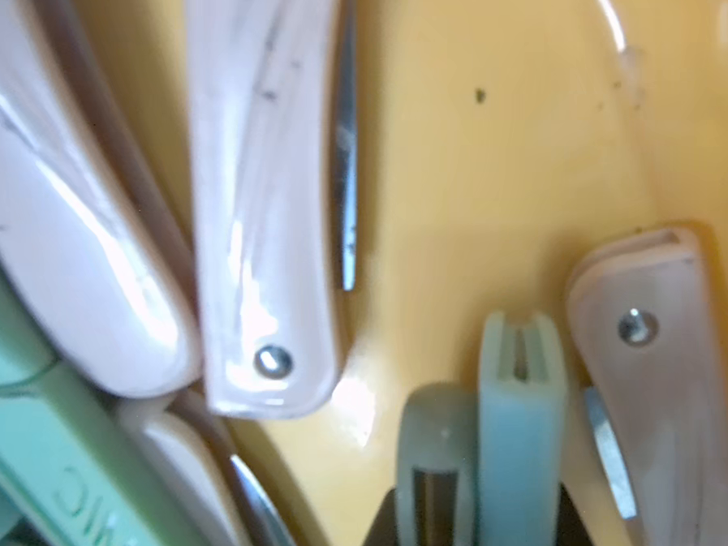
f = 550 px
Say the depth of the point at <373, 8>.
2.9 inches

The point at <76, 30> and the point at <219, 496>: which of them is farther from the lens?
the point at <219, 496>

Does the point at <353, 475> fall at a range of less than 8 inches from the camera?
yes

The point at <53, 187> is less than 6 inches from camera, true?
yes

From where this photo was taken, how far away is the point at <116, 107>?
3.3 inches

